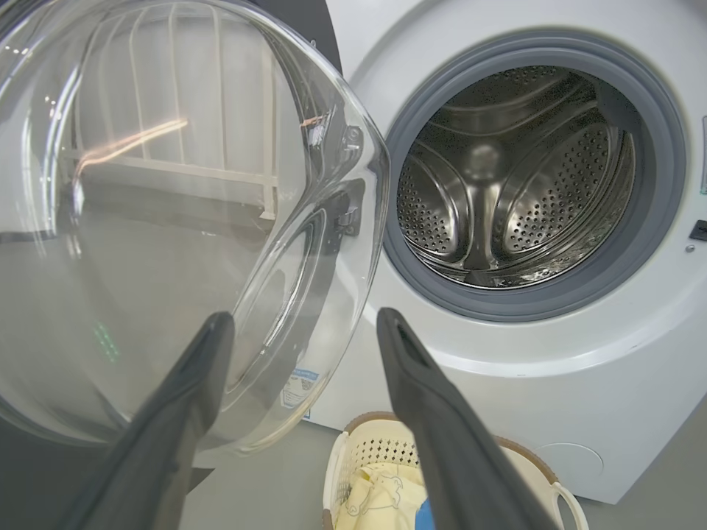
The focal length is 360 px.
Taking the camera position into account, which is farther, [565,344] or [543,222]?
[543,222]

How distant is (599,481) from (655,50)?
0.560m

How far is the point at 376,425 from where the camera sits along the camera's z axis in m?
0.526

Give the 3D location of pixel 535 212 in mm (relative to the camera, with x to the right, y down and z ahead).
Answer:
(338, -98, 711)

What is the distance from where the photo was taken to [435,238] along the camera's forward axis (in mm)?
779

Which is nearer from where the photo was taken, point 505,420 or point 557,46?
point 557,46

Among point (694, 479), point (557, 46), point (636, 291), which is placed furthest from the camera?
point (694, 479)

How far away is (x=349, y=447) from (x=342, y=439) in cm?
3.5

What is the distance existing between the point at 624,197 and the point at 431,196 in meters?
0.362

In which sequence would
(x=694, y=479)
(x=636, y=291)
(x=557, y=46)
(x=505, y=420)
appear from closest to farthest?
(x=557, y=46), (x=636, y=291), (x=505, y=420), (x=694, y=479)

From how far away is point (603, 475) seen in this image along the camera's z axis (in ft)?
1.804

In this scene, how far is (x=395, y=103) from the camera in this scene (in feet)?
1.303

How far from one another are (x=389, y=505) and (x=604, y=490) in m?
0.346

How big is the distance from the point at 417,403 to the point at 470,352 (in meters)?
0.473

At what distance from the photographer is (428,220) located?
2.517ft

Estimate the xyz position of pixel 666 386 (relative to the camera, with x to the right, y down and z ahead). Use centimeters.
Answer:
(37.9, 14.7, 46.9)

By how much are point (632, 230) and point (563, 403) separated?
24.2 cm

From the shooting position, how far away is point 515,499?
6.0 centimetres

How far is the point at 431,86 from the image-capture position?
383 mm

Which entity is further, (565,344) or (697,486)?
(697,486)

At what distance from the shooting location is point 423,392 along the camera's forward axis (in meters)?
0.081

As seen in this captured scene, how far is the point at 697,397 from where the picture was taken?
0.466 metres

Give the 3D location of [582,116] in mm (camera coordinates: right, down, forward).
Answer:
(377, -245, 624)
